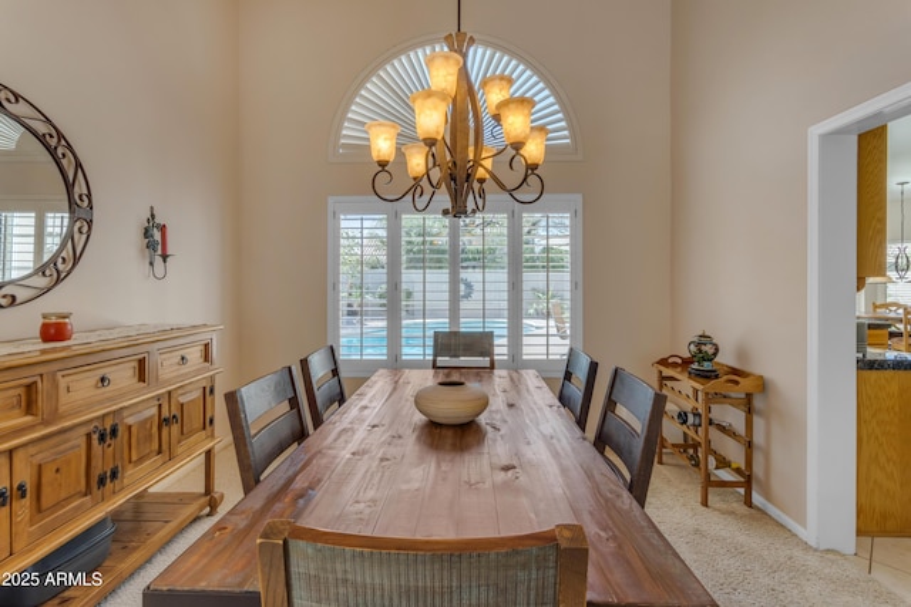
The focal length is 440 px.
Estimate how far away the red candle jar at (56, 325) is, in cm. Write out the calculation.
Edges: (39, 328), (73, 328)
True size ~ 13.9 cm
Apparent size = 73 - 39 = 34 px
Depth = focal length * true size / apparent size = 440 * 13.9 / 34 = 179.9 cm
